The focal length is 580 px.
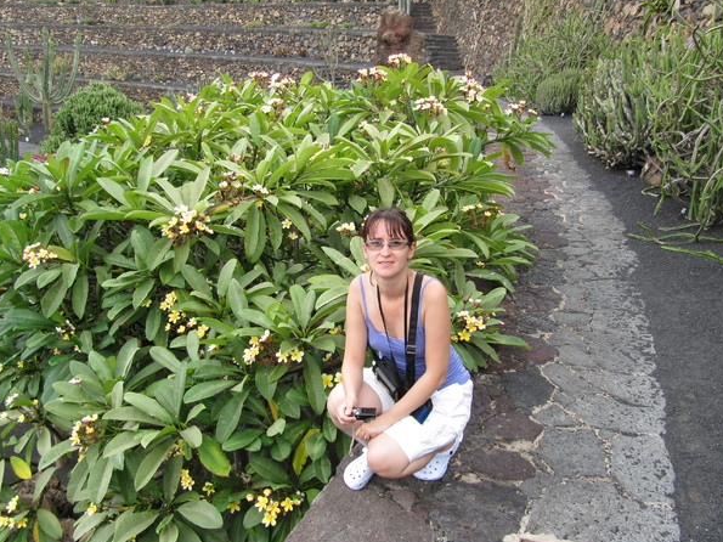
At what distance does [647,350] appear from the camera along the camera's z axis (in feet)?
9.37

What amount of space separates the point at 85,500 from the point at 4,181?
1.40 m

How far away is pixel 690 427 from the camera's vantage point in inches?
91.2

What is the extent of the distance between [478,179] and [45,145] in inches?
287

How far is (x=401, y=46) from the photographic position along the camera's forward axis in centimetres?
1375

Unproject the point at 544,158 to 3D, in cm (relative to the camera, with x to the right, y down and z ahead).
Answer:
(191, -117, 612)

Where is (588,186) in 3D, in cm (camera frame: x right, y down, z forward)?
(200, -74, 520)

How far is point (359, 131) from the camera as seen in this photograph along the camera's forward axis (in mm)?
3479

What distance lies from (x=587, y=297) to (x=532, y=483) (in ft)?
5.33

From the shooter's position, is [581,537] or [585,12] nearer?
[581,537]

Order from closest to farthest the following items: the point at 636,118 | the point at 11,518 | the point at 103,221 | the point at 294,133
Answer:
the point at 11,518, the point at 103,221, the point at 294,133, the point at 636,118

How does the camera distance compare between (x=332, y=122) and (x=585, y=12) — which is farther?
(x=585, y=12)

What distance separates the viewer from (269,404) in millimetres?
2292

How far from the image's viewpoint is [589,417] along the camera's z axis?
7.86 feet

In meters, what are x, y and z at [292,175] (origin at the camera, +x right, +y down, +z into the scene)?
(-0.31, -0.43, 2.60)

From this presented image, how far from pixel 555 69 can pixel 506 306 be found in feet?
23.6

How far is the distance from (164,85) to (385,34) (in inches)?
270

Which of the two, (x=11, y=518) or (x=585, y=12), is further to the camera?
(x=585, y=12)

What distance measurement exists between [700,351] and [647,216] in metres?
1.79

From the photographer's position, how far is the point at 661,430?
2.31 m

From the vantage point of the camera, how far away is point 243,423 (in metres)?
2.28

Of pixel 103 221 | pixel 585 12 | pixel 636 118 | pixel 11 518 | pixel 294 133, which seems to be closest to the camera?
pixel 11 518

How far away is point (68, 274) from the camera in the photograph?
7.62ft
